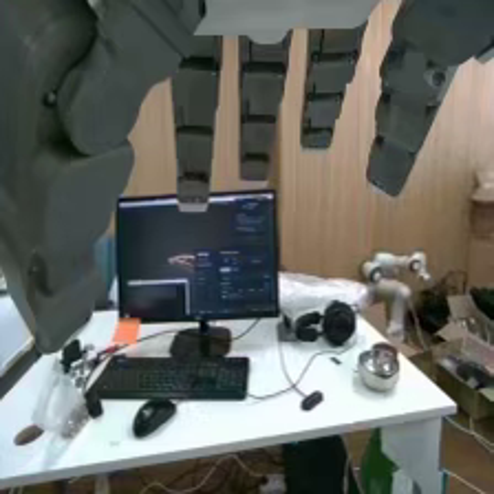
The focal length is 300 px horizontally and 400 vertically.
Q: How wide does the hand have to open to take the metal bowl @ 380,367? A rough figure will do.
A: about 105 mm
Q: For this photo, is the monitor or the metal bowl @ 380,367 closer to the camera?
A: the metal bowl
